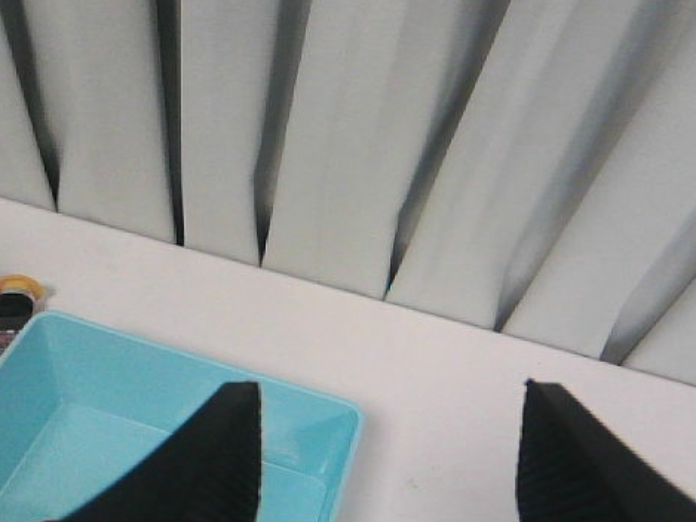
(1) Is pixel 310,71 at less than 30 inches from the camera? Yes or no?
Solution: Yes
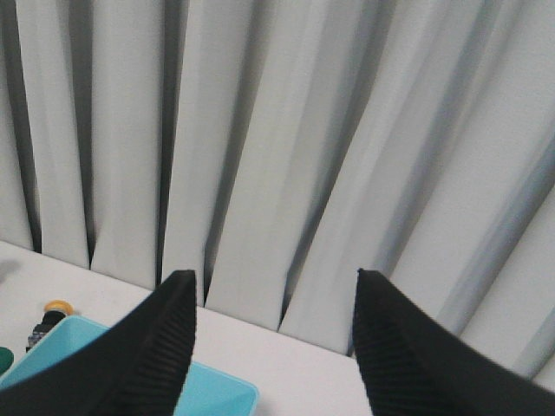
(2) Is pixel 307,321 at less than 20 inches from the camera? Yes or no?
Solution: No
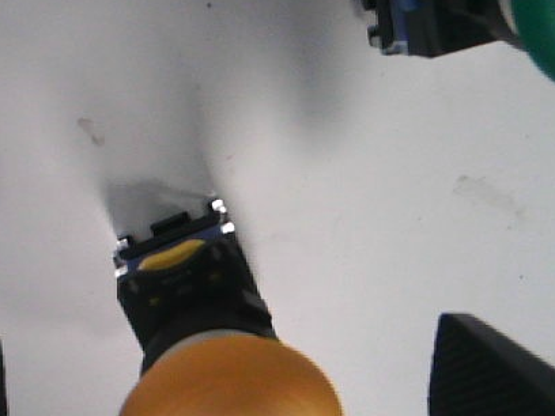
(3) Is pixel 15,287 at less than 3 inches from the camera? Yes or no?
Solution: No
